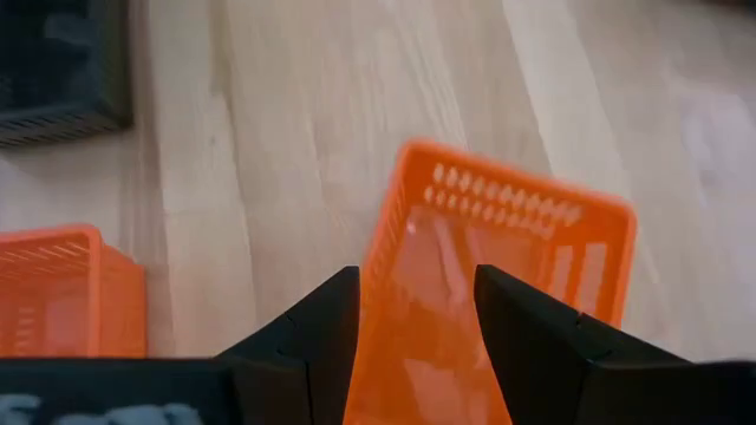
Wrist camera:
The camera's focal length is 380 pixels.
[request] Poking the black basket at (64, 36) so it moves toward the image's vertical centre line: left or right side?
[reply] left
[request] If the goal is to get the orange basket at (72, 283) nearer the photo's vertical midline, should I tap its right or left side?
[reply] left
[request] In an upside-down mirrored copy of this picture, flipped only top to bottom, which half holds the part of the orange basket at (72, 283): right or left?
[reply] left
